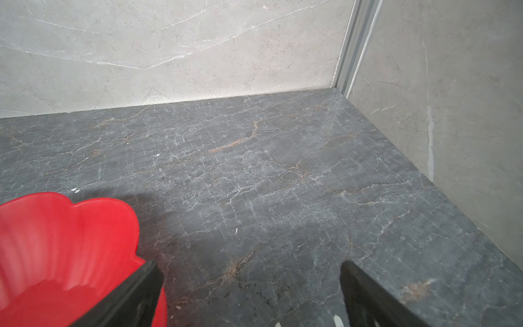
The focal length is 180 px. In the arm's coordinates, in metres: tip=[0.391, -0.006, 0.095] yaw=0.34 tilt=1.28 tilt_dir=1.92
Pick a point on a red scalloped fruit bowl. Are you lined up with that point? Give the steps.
Red scalloped fruit bowl: pixel (68, 245)
Where the gripper would land if lowered straight down: (253, 307)
Offset right in the picture ~ -0.173 m
Offset up in the picture ~ 0.041 m
Picture right, in the arm's axes = (cos(yaw), sin(yaw)) = (cos(0.34), sin(0.34)) = (0.943, 0.333)
Picture up, in the arm's axes = (-sin(yaw), cos(yaw)) = (-0.333, 0.943)
Move = offset right * picture right + offset up * picture up = -0.173 * (0.943, 0.333) + 0.041 * (-0.333, 0.943) = (-0.177, -0.019) m
Target = tip + move = (0.391, -0.006) + (-0.177, -0.019) = (0.214, -0.025) m
Length of the move = sqrt((-0.177)**2 + (-0.019)**2) = 0.178 m
Lined up (within 0.02 m)? 0.178 >= 0.02, so no
